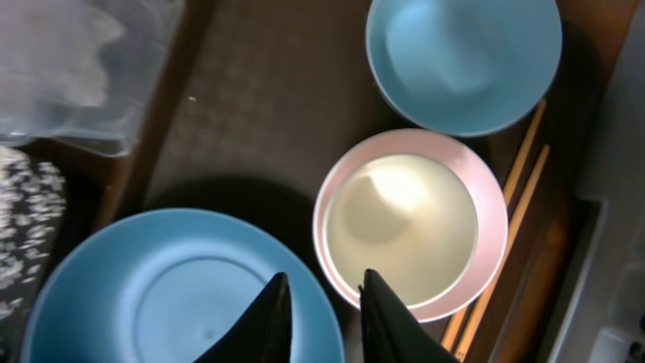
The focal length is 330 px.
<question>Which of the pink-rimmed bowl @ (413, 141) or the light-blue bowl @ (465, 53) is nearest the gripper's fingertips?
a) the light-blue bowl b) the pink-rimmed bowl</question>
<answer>b</answer>
